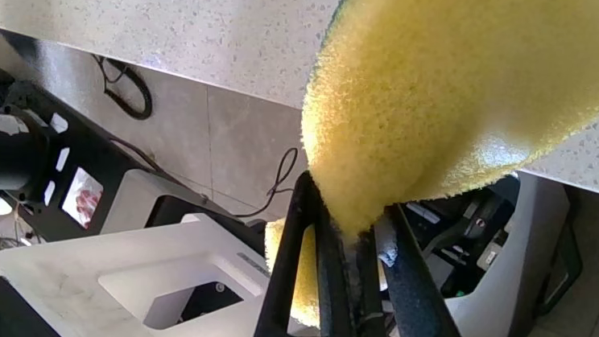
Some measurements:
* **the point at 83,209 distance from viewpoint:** 0.589 meters
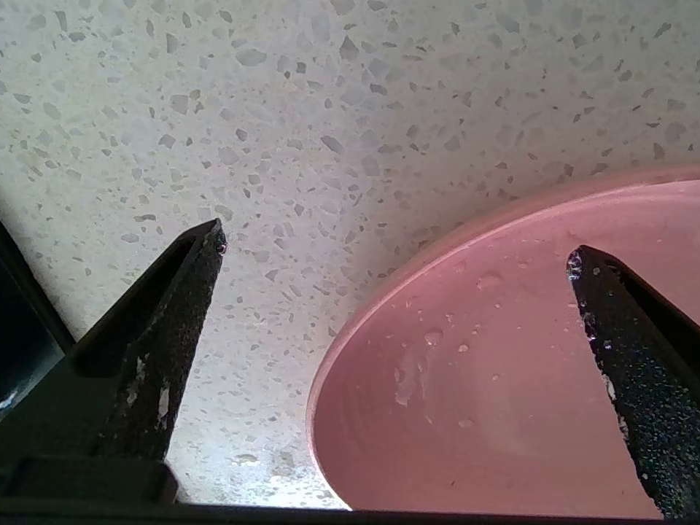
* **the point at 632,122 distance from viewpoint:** 0.121 meters
